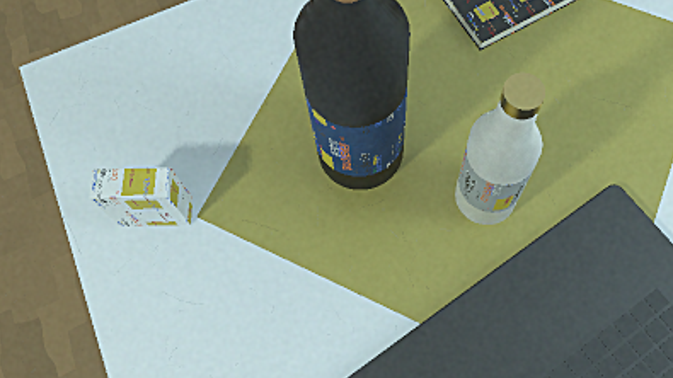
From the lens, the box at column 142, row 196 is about 0.671 m away.
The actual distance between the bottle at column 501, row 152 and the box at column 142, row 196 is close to 0.316 m.
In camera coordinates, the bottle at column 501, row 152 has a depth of 0.585 m.
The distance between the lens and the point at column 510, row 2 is 0.796 m.
